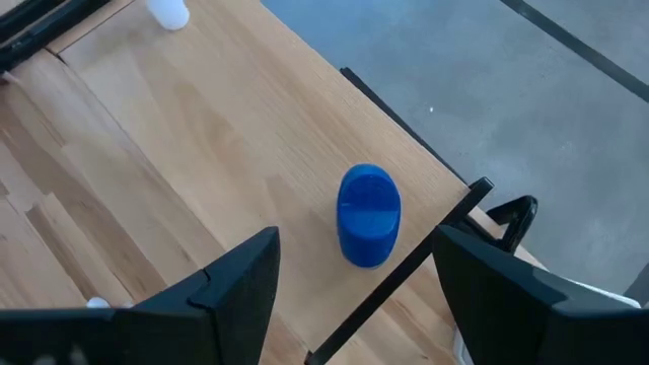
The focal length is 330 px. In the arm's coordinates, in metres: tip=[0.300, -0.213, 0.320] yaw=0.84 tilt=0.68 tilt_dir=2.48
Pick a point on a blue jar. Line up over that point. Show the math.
Blue jar: at (367, 215)
Spot straight below the gripper: (355, 264)
Gap right in the picture ≈ 0.007 m
Gap up in the picture ≈ 0.028 m
Picture right, in the arm's axes = (cos(yaw), sin(yaw)) = (cos(0.84), sin(0.84)) = (0.667, 0.745)
Picture up, in the arm's axes = (-sin(yaw), cos(yaw)) = (-0.745, 0.667)
Move = gap right × picture right + gap up × picture up = 0.007 × (0.667, 0.745) + 0.028 × (-0.745, 0.667) = (-0.016, 0.024) m
Target = tip + move = (0.300, -0.213) + (-0.016, 0.024) = (0.284, -0.189) m
Length of the move = √((-0.016)² + 0.024²) = 0.029 m
Lined up before the move (within 0.02 m)? 0.029 ≥ 0.02, so no
